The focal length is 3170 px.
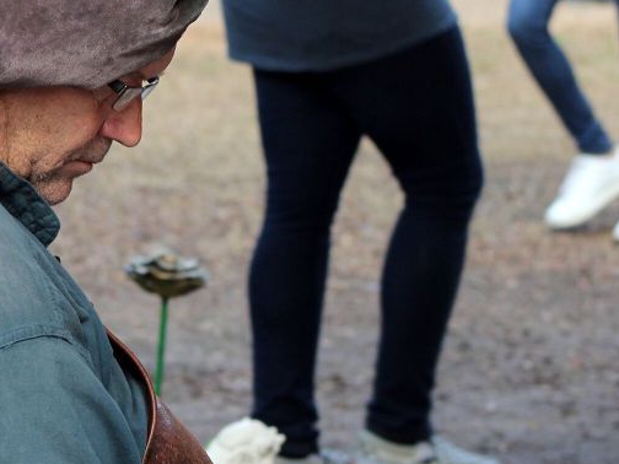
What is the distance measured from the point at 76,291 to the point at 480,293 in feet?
24.5

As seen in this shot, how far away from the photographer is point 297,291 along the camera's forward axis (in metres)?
6.66

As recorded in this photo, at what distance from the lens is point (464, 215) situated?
21.5ft

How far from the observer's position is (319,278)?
674cm

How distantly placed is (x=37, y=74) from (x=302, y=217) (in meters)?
3.74

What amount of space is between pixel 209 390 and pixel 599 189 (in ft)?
10.2

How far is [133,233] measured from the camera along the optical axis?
1157 cm

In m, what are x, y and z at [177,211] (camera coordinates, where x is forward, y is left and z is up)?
(12.12, 0.51, 0.08)

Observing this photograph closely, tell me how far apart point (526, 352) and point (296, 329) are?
2.70 metres

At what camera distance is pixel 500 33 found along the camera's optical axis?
18.3 m

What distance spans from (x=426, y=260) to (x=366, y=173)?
6671 millimetres

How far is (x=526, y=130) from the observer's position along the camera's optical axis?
14.4m

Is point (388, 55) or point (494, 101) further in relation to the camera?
point (494, 101)

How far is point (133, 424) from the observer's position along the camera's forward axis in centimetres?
308

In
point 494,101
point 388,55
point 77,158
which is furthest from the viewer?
point 494,101

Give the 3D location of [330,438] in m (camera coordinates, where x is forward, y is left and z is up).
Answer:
(8.02, -0.05, -0.52)

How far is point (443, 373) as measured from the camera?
29.3 feet

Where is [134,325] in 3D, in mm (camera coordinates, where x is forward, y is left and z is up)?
(9664, 535, -287)

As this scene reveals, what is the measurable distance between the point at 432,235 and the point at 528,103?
901 centimetres

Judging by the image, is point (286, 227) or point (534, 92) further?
point (534, 92)

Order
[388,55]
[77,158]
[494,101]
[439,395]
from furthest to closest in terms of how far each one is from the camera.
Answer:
[494,101]
[439,395]
[388,55]
[77,158]

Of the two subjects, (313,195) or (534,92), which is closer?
(313,195)

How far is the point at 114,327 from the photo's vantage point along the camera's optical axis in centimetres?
968
